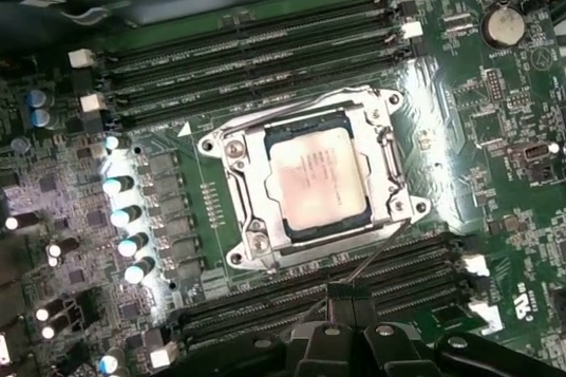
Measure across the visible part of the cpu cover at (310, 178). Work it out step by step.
True size ≈ 8.2 cm
Endpoints: (232, 199), (397, 156)
Apparent size = sqrt((397 - 232)^2 + (199 - 156)^2) = 171 px
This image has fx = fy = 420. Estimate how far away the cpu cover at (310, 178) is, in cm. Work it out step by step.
Depth = focal length * true size / apparent size = 420 * 8.2 / 171 = 20.1 cm
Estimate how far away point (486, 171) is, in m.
0.22
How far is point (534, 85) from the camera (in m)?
0.22
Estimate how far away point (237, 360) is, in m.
0.09
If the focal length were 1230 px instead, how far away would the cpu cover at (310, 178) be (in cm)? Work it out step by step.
Depth = focal length * true size / apparent size = 1230 * 8.2 / 171 = 59.0 cm
